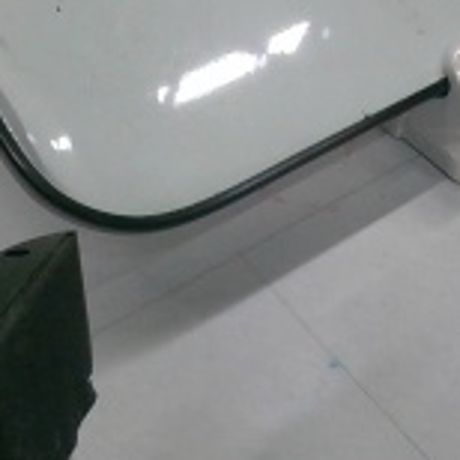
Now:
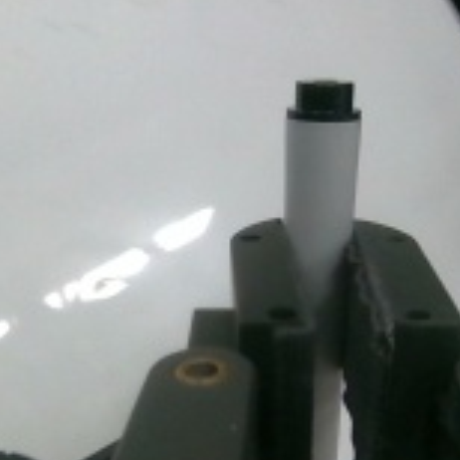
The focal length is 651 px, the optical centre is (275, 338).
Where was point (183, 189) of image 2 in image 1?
out of view
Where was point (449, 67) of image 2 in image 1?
out of view
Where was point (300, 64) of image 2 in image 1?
out of view
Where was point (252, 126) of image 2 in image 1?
out of view
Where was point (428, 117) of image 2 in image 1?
out of view
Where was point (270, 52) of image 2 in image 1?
out of view
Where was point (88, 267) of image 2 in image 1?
out of view
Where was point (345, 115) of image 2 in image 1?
moved
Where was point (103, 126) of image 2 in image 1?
out of view
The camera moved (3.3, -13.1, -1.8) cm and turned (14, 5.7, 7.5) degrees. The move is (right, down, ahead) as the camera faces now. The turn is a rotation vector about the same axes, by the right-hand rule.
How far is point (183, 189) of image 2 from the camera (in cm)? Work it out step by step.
Same point in image 1: out of view, so can't triangulate
Depth ≈ 23.9 cm
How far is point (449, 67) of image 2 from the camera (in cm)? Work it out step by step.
Same point in image 1: out of view, so can't triangulate
Depth ≈ 33.6 cm
